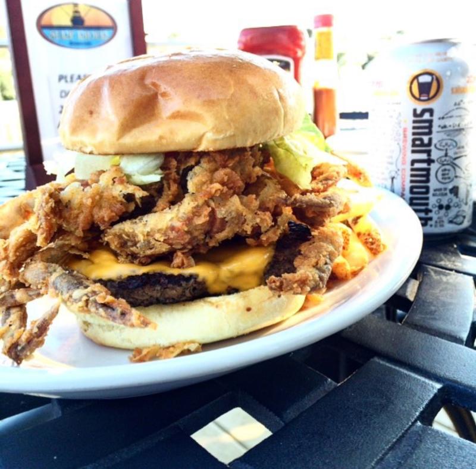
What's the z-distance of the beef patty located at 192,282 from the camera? approximately 36.5 cm
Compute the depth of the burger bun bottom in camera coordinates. approximately 35.9 cm
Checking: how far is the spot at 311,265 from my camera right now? approximately 36.9 cm
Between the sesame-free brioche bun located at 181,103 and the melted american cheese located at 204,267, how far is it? approximately 7.8 cm
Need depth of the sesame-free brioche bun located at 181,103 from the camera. approximately 36.1 cm
